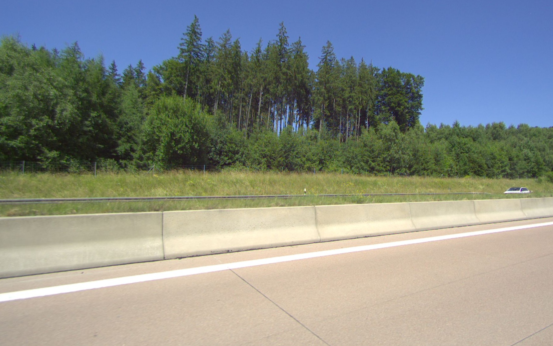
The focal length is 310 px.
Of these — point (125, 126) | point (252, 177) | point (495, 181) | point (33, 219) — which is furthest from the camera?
point (495, 181)

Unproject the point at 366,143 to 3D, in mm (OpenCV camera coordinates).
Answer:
(16800, -5185, 56347)

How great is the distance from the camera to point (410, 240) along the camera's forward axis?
7.11 m

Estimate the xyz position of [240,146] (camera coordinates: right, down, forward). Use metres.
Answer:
(-4.79, -3.38, 41.43)

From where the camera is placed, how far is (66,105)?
27.6 m

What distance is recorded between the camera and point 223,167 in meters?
38.8

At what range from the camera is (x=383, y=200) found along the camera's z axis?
8.66 m

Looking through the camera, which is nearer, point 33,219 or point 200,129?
point 33,219

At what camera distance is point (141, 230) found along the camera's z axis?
5.51 metres

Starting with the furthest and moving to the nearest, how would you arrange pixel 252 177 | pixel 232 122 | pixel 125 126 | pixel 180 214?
pixel 232 122, pixel 125 126, pixel 252 177, pixel 180 214

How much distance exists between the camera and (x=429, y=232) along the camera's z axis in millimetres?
8157

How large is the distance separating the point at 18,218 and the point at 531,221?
1435 cm

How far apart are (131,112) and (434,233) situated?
3752 centimetres

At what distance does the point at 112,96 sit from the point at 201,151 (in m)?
12.0

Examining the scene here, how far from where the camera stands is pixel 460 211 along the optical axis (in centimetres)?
1044

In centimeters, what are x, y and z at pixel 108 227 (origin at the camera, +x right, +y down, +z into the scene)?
(-285, 90, 525)

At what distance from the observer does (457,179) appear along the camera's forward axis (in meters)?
52.4

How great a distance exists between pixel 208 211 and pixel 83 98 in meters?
31.9

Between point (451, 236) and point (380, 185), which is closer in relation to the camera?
point (451, 236)

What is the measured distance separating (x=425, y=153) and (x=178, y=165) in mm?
49014

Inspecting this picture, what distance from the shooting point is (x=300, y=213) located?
722cm

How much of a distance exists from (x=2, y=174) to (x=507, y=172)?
94.3m

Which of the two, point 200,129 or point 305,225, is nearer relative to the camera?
point 305,225
